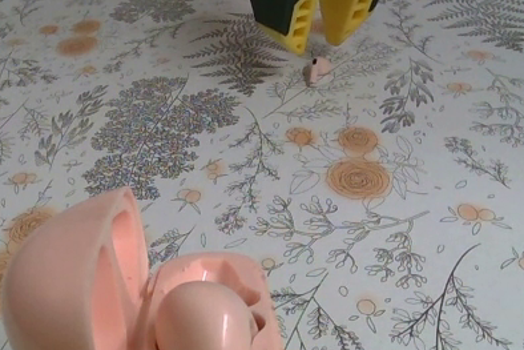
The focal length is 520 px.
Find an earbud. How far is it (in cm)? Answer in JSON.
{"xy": [205, 328], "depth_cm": 6.4}
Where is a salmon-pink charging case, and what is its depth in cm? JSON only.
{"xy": [81, 298], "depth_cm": 5.9}
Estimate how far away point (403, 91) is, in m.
0.395
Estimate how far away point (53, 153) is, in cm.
36.8
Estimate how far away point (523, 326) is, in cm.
24.0
